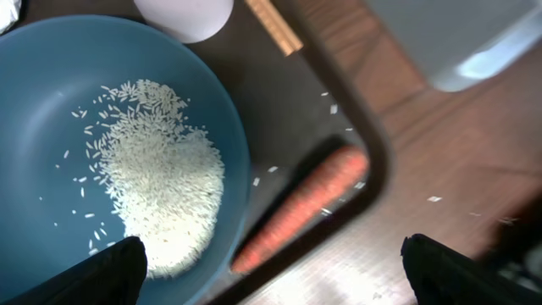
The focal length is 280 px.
**Question:** Relative to my fingertips, how far to the side is the plate at column 51, row 101?
**Answer:** Left by 16.5 centimeters.

**Question:** For alignment with the rice at column 161, row 177, is a left correction of the hand required?
**Answer:** Yes.

**Question:** Find: distance between gripper tips and the carrot at column 301, row 207.
**Answer:** 10.4 centimeters.

**Question:** How far forward of the tool tip is the plate at column 51, row 101, along the tool axis?
**Answer:** 12.8 centimeters.

